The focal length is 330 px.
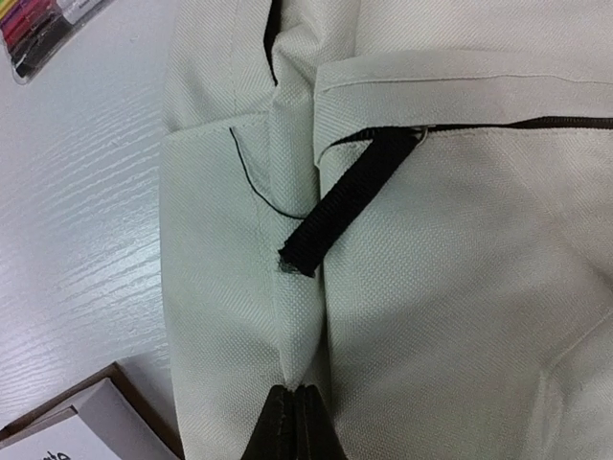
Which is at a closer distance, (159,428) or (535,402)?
(535,402)

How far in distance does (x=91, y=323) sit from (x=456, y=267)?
17.2 cm

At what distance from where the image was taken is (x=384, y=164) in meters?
0.096

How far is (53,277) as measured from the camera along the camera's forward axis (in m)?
0.142

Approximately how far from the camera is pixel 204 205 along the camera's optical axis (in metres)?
0.110

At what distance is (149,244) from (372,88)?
11.5 cm

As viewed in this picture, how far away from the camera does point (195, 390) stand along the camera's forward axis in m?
0.108

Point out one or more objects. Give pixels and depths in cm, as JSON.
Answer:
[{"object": "cream fabric", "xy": [299, 368], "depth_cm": 9.6}]

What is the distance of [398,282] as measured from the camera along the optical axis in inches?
3.97

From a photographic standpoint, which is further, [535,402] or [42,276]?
[42,276]

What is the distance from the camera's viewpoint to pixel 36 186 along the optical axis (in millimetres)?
136

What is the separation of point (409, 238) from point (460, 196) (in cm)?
2.5

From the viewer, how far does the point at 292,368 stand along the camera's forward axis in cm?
9.6

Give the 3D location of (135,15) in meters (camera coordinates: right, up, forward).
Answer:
(-0.083, 0.108, 0.128)

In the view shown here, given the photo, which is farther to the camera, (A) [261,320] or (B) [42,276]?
(B) [42,276]

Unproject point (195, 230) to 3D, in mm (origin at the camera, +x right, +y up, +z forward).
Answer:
(-36, 0, 112)

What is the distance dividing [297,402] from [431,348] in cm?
5.5

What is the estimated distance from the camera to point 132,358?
0.149 m
